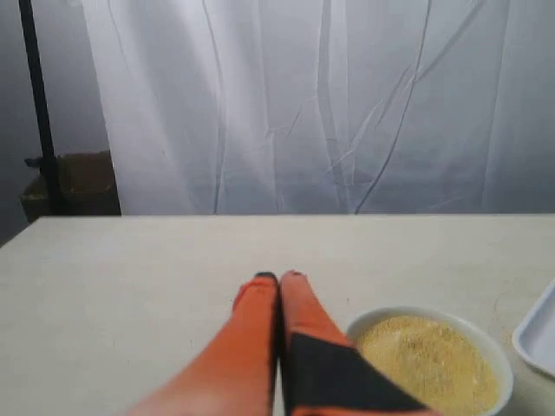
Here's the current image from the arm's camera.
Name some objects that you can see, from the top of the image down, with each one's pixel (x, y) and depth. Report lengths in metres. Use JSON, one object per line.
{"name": "white curtain", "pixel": [239, 107], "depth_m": 0.780}
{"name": "black pole", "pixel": [48, 165], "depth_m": 0.825}
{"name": "brown cardboard box", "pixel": [88, 181], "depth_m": 0.922}
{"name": "white tray", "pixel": [533, 340], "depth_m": 0.420}
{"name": "white bowl", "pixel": [486, 347], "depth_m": 0.341}

